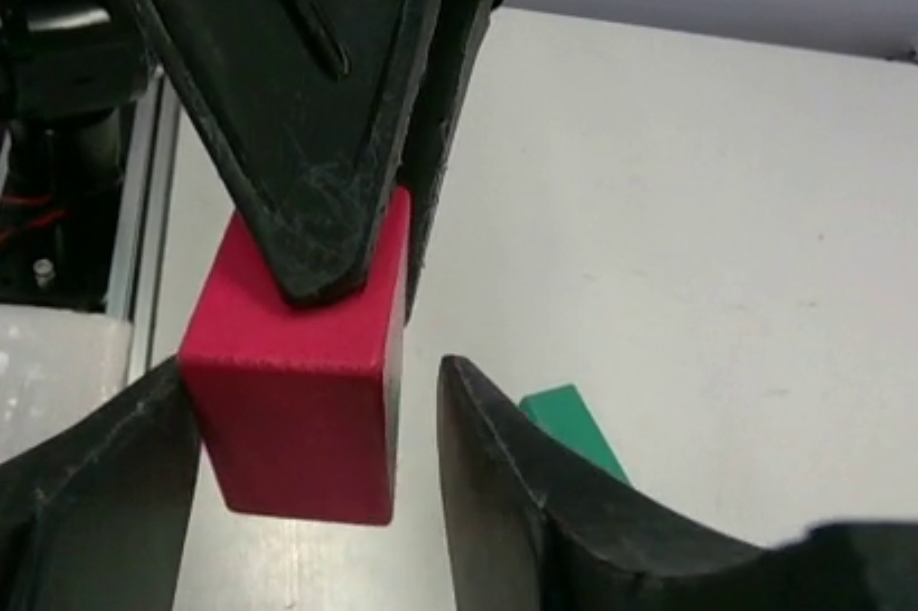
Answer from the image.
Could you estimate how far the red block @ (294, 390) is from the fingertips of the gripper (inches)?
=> 0.7 in
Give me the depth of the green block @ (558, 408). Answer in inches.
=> 16.4 in
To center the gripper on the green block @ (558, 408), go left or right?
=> right
